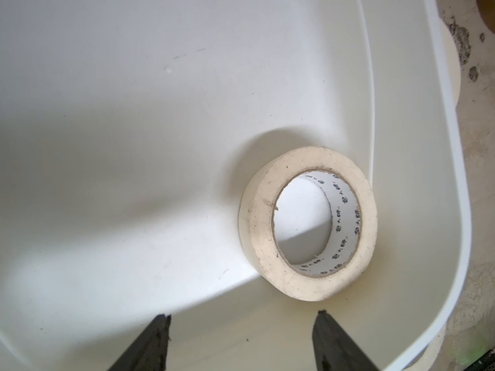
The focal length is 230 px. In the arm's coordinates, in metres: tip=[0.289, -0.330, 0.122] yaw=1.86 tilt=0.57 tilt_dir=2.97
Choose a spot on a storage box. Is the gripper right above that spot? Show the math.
Storage box: at (99, 140)
Spot straight below the gripper: (213, 267)
Gap right in the image ≈ -0.086 m
Gap up in the image ≈ 0.097 m
Image right, in the arm's axes = (cos(yaw), sin(yaw)) = (cos(1.86), sin(1.86)) = (-0.285, 0.958)
Image up, in the arm's axes = (-sin(yaw), cos(yaw)) = (-0.958, -0.285)
Move = gap right × image right + gap up × image up = -0.086 × (-0.285, 0.958) + 0.097 × (-0.958, -0.285) = (-0.068, -0.110) m
New position = tip + move = (0.289, -0.330) + (-0.068, -0.110) = (0.221, -0.440) m
Length of the move = √((-0.068)² + (-0.110)²) = 0.129 m
Lined up (within 0.02 m)? 0.129 ≥ 0.02, so no
